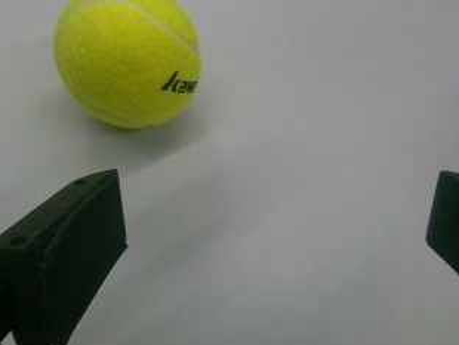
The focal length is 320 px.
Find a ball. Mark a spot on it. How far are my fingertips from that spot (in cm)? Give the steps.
Where the fingertips would meet: pixel (270, 183), depth ≈ 11.2 cm
Ball: pixel (126, 61), depth ≈ 12.7 cm
Ahead = object depth − fingertip depth = 12.7 − 11.2 = 1.5 cm
Right of the fingertips ≈ -5.6 cm
Down from the fingertips ≈ -4.8 cm
Distance = √(ahead² + right² + down²) = √(1.5² + (-5.6)² + (-4.8)²) = 7.5 cm
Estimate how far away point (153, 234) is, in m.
0.155
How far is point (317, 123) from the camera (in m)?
0.213
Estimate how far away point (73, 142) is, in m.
0.165
